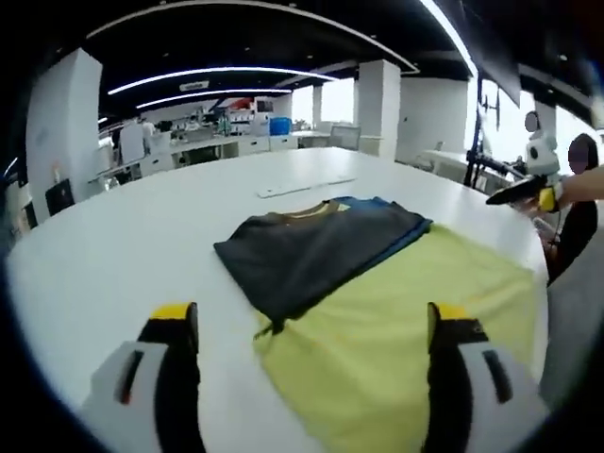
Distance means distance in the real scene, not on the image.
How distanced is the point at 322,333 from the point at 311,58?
5.461 m

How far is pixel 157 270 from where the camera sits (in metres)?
0.200

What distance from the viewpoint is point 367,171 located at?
2.203 ft

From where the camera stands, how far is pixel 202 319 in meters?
0.153

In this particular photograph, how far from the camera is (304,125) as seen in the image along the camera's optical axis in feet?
16.219

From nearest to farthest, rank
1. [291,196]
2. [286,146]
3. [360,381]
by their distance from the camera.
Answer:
[360,381] < [291,196] < [286,146]

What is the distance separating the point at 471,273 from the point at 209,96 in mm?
7186

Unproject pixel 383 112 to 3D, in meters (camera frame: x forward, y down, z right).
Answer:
(3.679, -2.383, 1.588)

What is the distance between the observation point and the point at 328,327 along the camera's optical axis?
15.4 cm

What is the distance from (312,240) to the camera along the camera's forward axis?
26.2 cm

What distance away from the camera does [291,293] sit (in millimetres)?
183

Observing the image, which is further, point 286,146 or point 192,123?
point 192,123

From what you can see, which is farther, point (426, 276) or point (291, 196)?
point (291, 196)

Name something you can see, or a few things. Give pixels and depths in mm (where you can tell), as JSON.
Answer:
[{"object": "white worktop", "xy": [113, 244]}, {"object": "dark folded garment", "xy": [311, 253], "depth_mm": 238}, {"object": "yellow template", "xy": [406, 322], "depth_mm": 155}]

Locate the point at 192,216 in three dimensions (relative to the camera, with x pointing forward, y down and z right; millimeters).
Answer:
(339, -10, -230)

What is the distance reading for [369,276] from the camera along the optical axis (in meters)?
0.214

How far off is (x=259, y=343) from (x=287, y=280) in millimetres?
77

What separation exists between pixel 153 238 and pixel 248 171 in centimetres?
43.3
